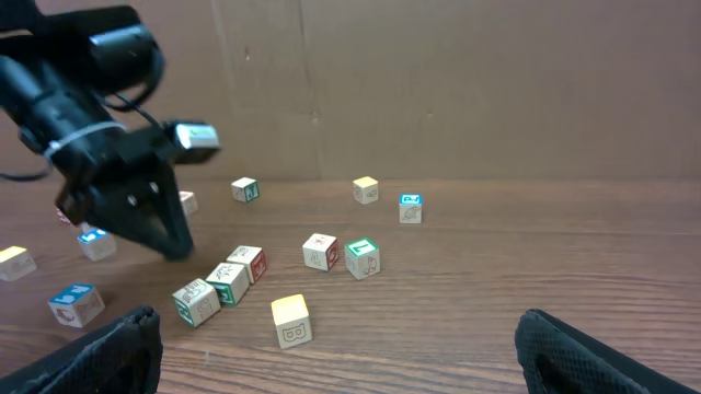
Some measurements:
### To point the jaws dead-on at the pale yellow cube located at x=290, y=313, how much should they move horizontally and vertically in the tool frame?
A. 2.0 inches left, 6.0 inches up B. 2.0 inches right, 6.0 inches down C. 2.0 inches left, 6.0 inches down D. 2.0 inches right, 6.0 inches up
C

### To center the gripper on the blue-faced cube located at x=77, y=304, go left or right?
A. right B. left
B

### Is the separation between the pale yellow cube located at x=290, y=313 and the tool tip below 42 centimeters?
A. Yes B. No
A

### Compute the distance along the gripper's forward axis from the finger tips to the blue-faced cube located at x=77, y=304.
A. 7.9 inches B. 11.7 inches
A

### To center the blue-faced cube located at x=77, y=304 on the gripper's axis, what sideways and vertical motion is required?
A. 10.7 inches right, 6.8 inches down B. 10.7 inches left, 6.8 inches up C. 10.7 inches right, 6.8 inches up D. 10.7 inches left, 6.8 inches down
D

